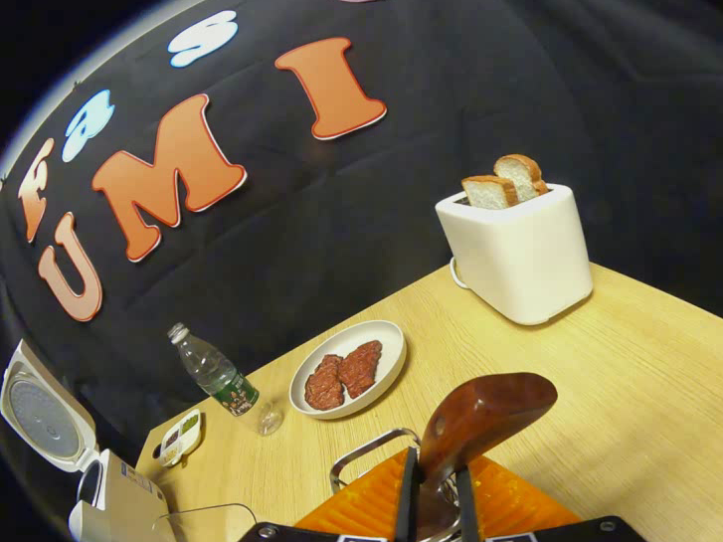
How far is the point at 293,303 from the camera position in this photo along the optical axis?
27.78 inches

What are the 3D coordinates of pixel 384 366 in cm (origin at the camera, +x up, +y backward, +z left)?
(-14.4, -41.0, -2.8)

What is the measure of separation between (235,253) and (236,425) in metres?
0.388

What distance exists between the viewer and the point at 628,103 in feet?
1.423

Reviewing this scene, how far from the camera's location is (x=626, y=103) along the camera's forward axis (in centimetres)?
43.9

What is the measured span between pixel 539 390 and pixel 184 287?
0.757 metres

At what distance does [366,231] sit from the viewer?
679 millimetres

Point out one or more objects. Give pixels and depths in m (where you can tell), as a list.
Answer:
- plate (348, 367): 0.438 m
- bottle (216, 376): 0.381 m
- table (688, 414): 0.120 m
- wooden spoon (478, 419): 0.073 m
- wire holder (364, 449)
- toaster (517, 255): 0.291 m

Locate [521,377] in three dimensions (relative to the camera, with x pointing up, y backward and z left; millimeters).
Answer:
(-35, -80, -46)

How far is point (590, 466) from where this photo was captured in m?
0.145

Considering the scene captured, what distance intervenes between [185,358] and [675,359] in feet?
1.846

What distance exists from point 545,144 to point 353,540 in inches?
32.83

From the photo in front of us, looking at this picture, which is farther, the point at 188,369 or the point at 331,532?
the point at 188,369

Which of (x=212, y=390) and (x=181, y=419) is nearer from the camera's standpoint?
(x=212, y=390)

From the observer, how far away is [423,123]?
0.619 metres

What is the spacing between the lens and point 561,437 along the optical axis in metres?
0.186

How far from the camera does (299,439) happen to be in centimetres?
36.2

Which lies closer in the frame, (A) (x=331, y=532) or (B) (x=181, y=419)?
(A) (x=331, y=532)
